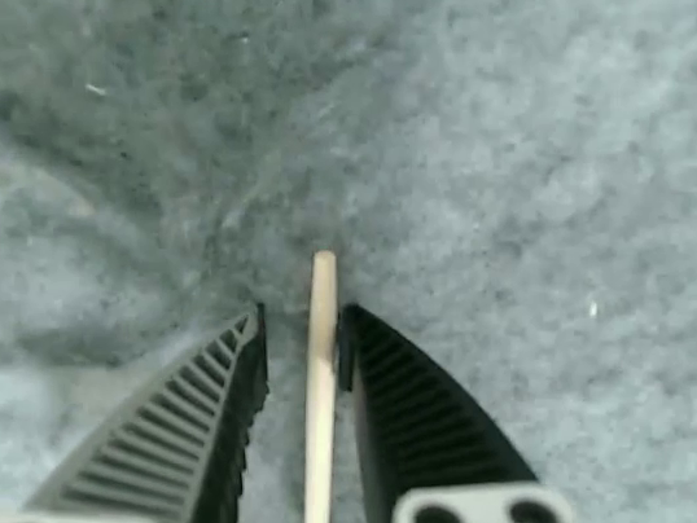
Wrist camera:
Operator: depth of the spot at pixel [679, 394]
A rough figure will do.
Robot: 13 centimeters.
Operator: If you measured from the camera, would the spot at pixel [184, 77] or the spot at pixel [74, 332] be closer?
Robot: The spot at pixel [184, 77].
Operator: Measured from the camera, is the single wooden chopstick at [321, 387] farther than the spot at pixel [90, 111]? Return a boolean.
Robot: True
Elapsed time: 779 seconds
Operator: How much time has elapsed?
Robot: 779 seconds
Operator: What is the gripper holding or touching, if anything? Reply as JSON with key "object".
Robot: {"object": "thin pale wooden stick, seemingly touching the right finger"}
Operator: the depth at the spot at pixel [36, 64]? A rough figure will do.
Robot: 9 centimeters.
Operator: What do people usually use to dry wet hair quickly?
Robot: A hair dryer
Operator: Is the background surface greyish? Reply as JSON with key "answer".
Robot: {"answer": "yes"}
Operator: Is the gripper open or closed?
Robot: Partly open
